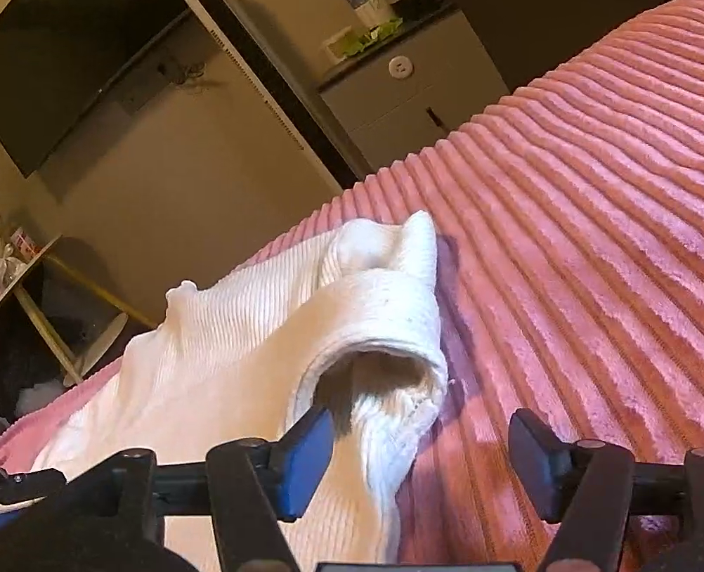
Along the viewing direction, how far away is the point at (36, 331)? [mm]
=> ~1826 mm
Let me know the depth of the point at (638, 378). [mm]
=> ~146 mm
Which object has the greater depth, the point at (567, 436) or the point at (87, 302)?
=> the point at (87, 302)
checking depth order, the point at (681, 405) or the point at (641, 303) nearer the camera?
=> the point at (681, 405)
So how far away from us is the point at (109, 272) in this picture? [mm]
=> ~1988 mm
